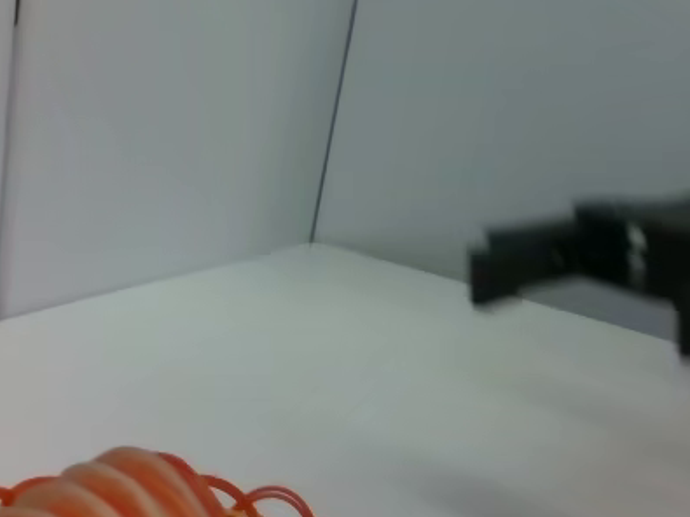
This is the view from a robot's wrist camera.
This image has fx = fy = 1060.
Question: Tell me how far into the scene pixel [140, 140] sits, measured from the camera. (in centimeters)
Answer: around 75.9 centimeters

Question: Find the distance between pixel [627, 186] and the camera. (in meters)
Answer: around 0.951 meters

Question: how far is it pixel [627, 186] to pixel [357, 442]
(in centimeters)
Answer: around 47.1 centimeters

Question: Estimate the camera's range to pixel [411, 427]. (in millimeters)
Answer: around 612 millimeters

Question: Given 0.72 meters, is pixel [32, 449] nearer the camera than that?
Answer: yes

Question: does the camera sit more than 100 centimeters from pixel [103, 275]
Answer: no

